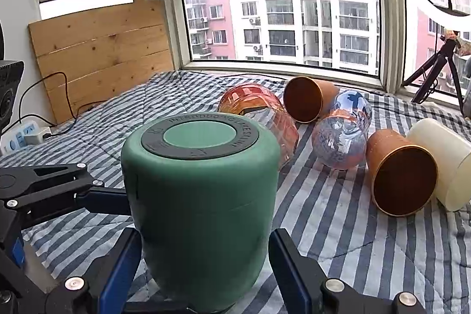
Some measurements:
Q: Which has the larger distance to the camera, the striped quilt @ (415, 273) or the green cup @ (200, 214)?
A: striped quilt
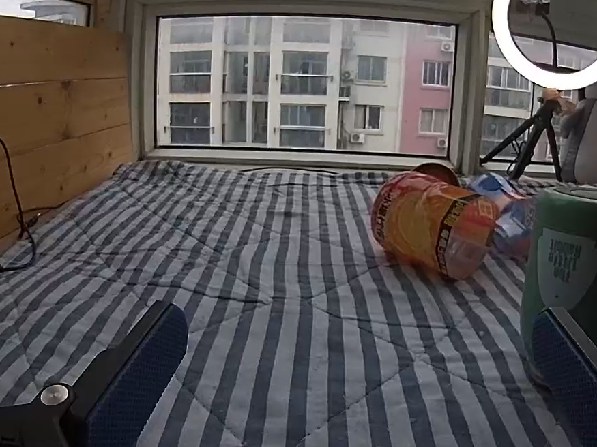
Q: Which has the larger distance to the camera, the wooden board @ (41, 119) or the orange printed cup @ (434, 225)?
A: wooden board
